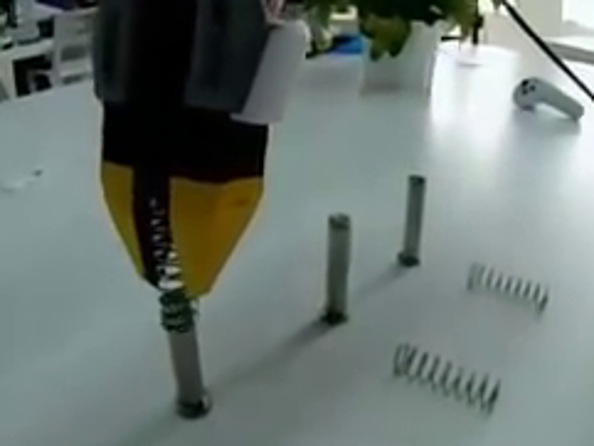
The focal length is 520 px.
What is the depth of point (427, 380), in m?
0.237
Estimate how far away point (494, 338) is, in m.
0.267
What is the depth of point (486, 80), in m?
1.089
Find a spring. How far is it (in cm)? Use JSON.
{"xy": [420, 368], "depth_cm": 24.5}
